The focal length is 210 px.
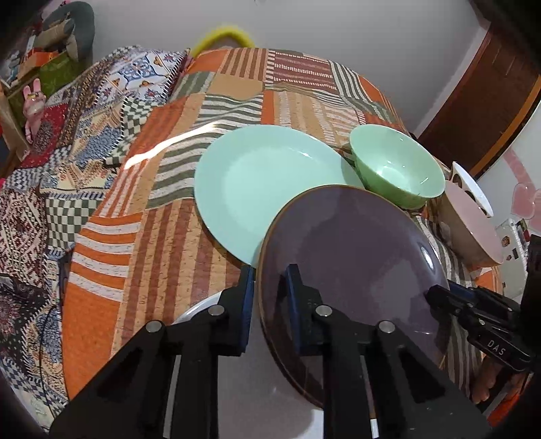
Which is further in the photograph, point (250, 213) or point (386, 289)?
point (250, 213)

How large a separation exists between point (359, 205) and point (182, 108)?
1.149 ft

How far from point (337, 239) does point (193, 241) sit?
0.115 m

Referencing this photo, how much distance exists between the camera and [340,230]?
0.526ft

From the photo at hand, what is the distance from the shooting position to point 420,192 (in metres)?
0.232

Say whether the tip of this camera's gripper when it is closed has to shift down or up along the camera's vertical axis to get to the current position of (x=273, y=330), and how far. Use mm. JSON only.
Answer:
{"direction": "down", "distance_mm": 23}

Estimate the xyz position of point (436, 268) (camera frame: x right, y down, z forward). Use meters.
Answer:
(0.169, 0.051, 0.158)

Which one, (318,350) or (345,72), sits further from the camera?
(345,72)

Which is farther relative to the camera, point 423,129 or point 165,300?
point 423,129

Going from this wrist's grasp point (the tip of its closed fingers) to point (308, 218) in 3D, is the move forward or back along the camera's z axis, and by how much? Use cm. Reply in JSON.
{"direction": "forward", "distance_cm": 2.1}

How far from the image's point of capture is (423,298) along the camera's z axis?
146 millimetres

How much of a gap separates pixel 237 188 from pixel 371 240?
0.133 m

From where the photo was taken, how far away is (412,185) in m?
0.251

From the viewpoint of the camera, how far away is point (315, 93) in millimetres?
431

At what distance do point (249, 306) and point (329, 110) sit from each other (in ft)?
1.229

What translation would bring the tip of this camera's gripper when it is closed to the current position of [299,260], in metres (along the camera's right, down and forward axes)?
(0.019, -0.006, 0.005)

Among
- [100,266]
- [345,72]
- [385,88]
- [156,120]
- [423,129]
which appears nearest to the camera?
[100,266]

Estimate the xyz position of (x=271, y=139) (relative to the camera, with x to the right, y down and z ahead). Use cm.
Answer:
(0.0, -9.5, 23.9)

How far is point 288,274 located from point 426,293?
15.1 cm

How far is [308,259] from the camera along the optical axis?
139mm

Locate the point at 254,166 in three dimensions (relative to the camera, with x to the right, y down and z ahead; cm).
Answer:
(-1.8, -5.6, 22.0)

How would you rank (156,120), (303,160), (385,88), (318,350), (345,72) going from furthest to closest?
(385,88), (345,72), (156,120), (303,160), (318,350)

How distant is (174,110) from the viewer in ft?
1.067

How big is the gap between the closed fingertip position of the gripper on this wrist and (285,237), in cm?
2.5

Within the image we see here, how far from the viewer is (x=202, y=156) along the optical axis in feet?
0.623

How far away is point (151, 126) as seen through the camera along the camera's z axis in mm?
301

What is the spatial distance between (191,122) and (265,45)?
1162 millimetres
